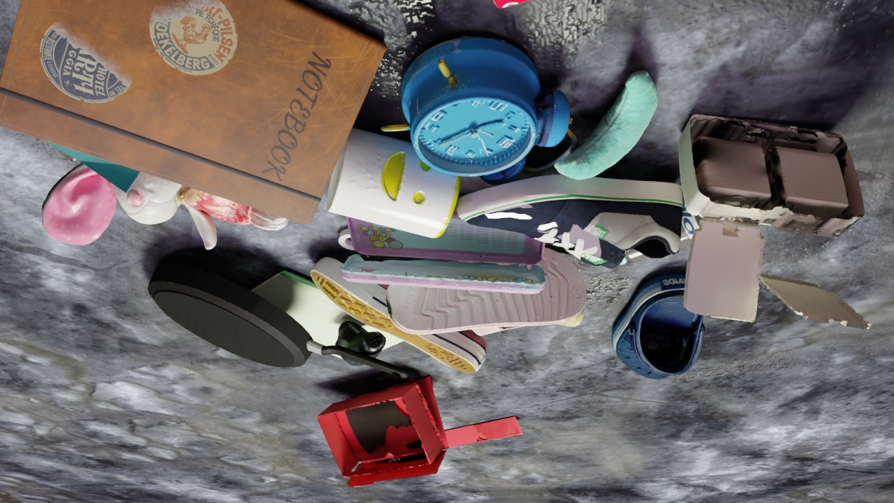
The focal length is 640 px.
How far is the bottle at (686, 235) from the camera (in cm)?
68.4
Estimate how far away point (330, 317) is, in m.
0.93
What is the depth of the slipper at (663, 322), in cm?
87.9
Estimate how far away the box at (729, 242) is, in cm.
55.2
